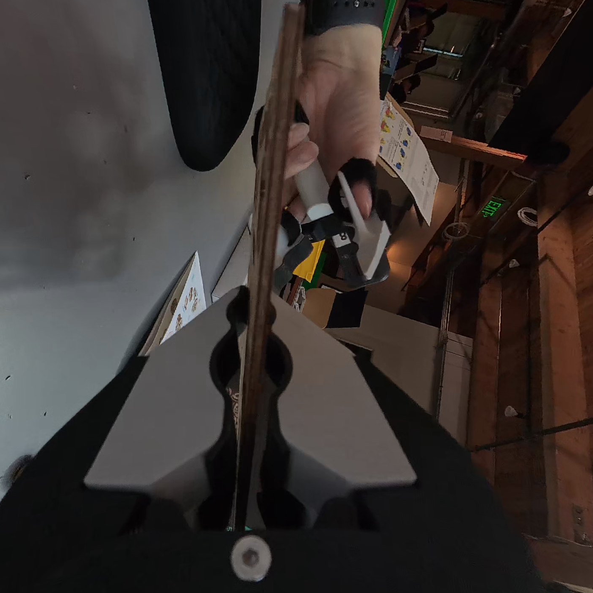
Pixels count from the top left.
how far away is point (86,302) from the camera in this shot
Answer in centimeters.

approximately 19.1 cm

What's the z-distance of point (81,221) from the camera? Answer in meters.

approximately 0.171 m

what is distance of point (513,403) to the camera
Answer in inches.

approximately 173.0 in

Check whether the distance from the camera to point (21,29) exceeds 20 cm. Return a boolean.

false

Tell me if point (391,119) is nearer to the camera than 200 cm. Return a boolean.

true

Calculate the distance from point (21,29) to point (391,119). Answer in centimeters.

approximately 134.9 cm

